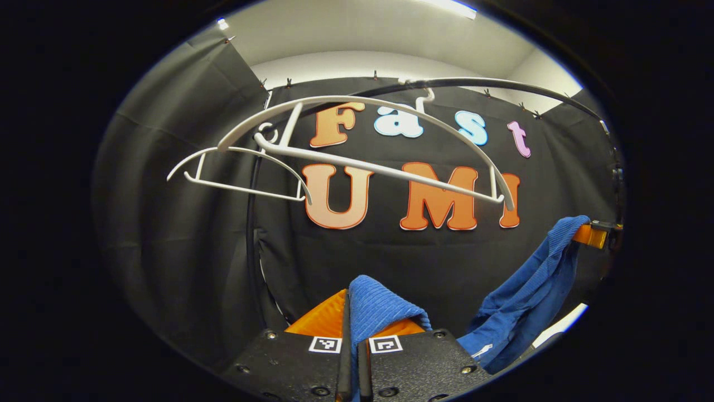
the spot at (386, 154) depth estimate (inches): 27.0
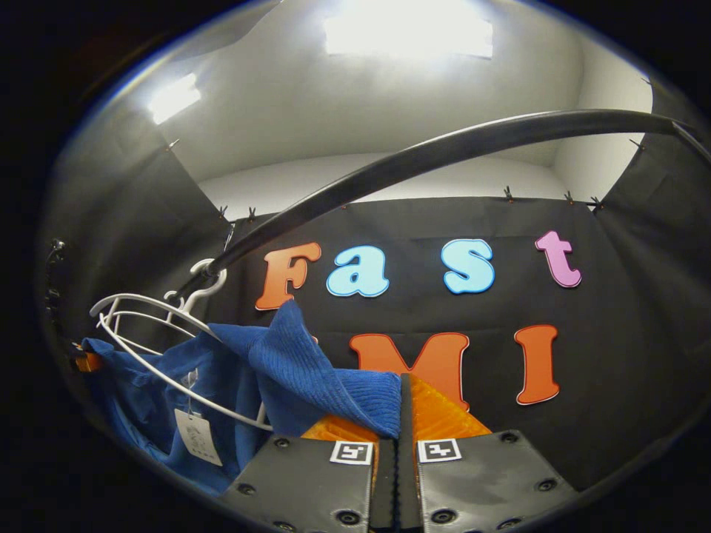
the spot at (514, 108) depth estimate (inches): 45.5
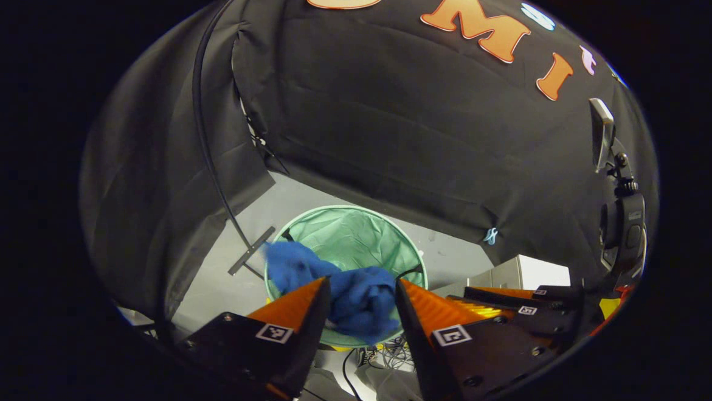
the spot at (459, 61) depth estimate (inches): 14.5
